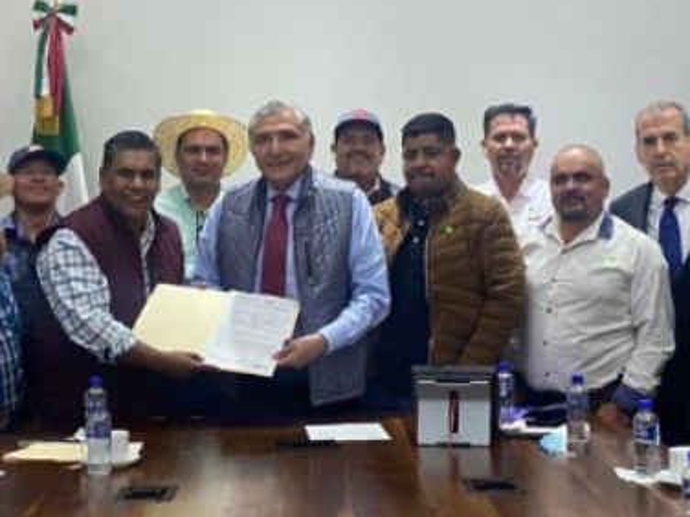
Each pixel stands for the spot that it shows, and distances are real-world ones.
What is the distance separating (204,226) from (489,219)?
2.96ft

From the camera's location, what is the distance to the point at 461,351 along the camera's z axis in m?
3.94

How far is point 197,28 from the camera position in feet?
17.3

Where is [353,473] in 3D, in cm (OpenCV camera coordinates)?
(2, 48, 289)

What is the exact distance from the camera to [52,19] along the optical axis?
5085 millimetres

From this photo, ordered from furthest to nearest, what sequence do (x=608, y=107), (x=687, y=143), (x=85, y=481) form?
(x=608, y=107)
(x=687, y=143)
(x=85, y=481)

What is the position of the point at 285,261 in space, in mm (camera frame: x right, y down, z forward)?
(-179, 7, 3848)

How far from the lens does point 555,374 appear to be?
399 centimetres

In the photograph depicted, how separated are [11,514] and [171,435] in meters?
0.93

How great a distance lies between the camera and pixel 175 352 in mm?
3474

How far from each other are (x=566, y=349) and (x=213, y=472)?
1441 millimetres

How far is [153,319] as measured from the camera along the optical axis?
3.50 metres

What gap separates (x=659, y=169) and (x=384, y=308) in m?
1.22

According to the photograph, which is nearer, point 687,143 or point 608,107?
point 687,143

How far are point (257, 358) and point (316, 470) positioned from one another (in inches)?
23.5

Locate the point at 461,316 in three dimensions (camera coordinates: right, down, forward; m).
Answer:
(0.36, 0.18, 3.95)

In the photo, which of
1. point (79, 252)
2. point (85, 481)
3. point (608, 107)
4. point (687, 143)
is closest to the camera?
point (85, 481)

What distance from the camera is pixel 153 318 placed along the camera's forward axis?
11.5 ft

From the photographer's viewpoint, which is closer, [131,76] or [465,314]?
[465,314]

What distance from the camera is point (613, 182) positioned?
17.4 feet

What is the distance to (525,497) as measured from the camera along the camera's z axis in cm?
264

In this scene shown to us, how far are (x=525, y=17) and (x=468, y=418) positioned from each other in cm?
252
